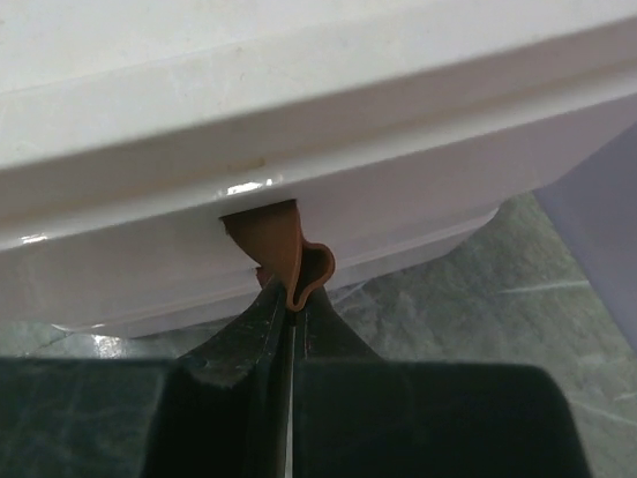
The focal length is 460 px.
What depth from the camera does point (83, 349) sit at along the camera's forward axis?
314mm

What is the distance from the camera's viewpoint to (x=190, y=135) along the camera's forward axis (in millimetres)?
87

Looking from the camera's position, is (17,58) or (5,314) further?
(5,314)

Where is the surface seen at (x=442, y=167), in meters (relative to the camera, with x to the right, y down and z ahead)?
(0.035, -0.020, 0.127)

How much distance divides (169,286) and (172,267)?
0.104ft

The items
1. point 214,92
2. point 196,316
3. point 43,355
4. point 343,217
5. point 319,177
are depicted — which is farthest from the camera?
point 43,355

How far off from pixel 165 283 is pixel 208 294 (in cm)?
6.6

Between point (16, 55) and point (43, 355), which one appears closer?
point (16, 55)

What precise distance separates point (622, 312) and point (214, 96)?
13.40 inches

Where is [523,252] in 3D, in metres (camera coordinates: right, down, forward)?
(0.151, 0.010, 0.337)

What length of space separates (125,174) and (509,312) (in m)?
0.298

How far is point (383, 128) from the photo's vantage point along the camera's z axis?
0.106 metres

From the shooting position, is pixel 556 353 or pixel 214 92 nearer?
pixel 214 92

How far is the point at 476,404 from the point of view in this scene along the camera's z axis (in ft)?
0.105

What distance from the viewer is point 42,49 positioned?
0.328 ft

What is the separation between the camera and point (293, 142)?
0.100 metres

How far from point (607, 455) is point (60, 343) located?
0.376 m

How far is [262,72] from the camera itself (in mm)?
87

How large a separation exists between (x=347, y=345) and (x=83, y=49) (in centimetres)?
8.8

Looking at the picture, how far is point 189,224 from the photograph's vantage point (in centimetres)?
11.7

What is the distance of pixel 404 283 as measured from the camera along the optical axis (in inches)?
12.97

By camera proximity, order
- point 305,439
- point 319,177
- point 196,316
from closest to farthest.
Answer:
point 305,439 → point 319,177 → point 196,316

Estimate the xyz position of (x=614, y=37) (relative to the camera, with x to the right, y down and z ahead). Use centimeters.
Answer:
(6.5, -4.4, 9.7)
